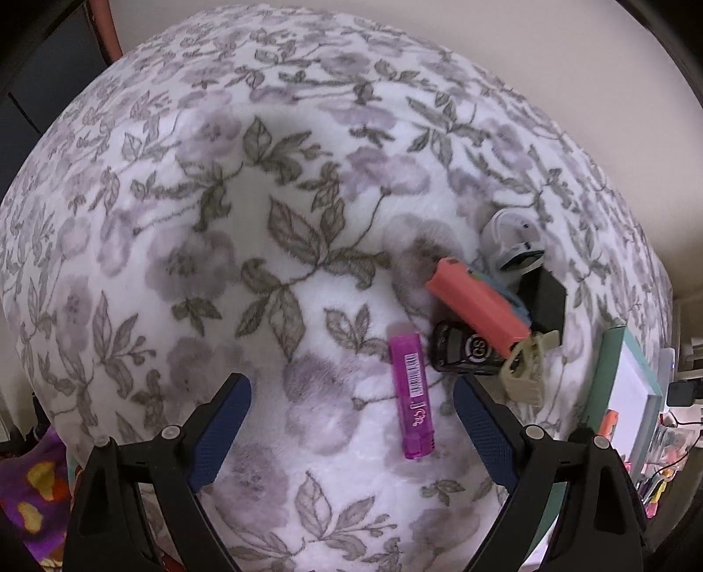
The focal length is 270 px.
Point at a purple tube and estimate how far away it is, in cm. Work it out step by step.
Pixel: (413, 396)
Edges: (396, 398), (428, 393)
Apparent size = √((428 − 396)² + (398 − 393)²) = 32 px
Physical size ≈ 1.9 cm
Depth = focal length × physical size / apparent size = 270 × 1.9 / 32 = 16.0 cm
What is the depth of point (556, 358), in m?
0.182
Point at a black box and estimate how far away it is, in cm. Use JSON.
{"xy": [543, 304], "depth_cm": 15.7}
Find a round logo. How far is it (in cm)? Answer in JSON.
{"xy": [479, 349], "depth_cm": 14.7}
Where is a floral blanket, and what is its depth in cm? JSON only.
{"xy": [263, 220], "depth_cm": 17.1}
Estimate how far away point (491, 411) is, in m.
0.081
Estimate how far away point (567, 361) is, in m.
0.183
